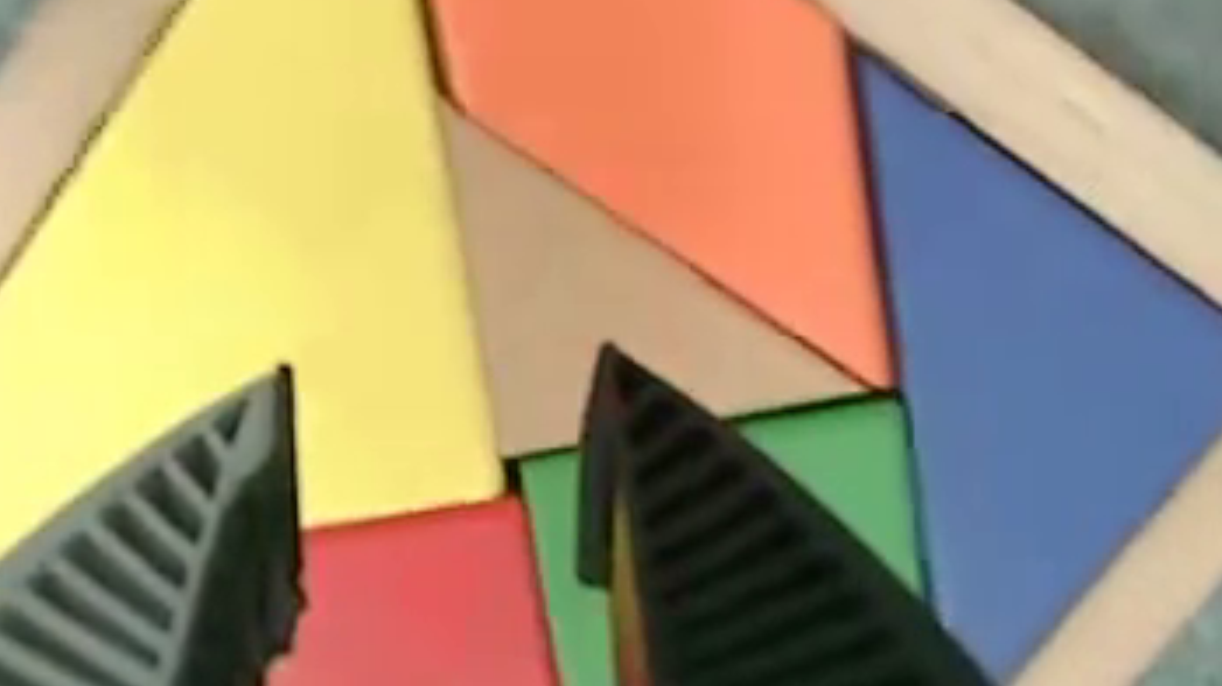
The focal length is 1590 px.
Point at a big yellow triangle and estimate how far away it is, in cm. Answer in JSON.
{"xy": [208, 225], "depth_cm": 14.1}
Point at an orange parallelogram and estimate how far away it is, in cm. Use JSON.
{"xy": [646, 33], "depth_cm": 13.7}
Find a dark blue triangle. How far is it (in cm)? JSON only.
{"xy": [1024, 344], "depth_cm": 14.4}
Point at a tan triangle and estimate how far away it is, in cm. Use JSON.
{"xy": [582, 299], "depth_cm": 14.2}
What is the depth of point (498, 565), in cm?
14.7
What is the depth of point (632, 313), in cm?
14.3
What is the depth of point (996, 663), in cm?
15.3
